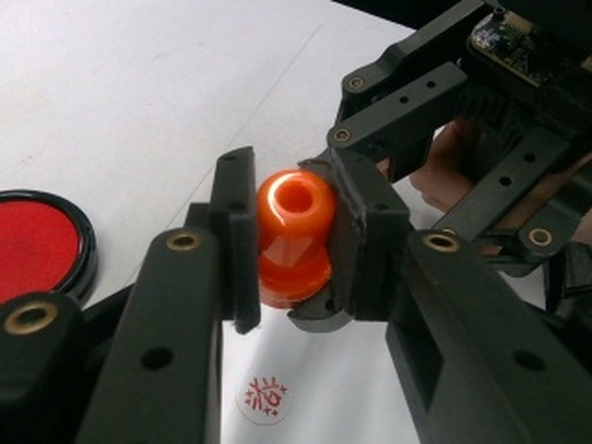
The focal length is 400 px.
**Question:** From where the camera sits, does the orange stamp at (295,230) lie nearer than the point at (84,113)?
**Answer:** yes

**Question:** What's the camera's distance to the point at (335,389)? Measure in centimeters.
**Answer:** about 16.9 centimeters

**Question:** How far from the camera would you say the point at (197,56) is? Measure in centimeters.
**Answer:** about 30.2 centimeters

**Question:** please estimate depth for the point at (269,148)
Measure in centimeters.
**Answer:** about 25.5 centimeters

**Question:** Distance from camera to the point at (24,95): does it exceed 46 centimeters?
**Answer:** no

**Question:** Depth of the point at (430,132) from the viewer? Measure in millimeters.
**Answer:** about 144 millimeters

